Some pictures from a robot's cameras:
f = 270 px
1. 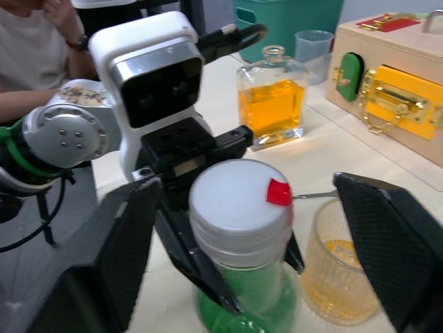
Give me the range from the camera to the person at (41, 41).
Approx. 86.0 centimeters.
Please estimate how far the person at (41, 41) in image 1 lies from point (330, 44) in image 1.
Approx. 87.4 centimeters.
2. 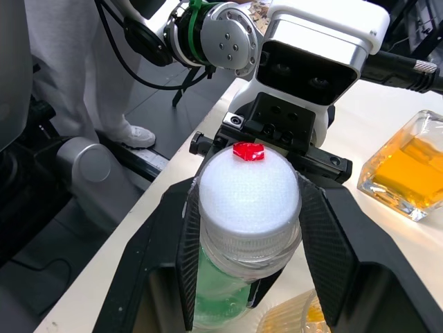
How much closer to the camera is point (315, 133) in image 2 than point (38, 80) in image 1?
72.8 centimeters.
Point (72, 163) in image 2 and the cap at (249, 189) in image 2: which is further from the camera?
Point (72, 163) in image 2.
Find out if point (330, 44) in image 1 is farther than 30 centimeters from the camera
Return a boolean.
True
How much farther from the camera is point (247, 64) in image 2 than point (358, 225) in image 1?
17.6 centimeters.
